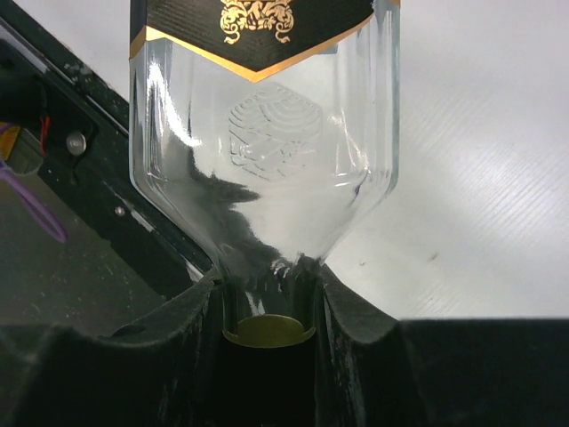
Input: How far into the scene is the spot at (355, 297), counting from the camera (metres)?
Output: ~0.095 metres
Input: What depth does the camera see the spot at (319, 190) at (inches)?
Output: ~3.3 inches
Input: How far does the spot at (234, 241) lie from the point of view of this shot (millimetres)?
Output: ~89 millimetres
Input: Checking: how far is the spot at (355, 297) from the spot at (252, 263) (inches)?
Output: ~1.2 inches
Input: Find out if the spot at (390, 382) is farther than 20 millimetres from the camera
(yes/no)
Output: yes
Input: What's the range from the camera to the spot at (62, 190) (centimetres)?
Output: ~45.2 centimetres
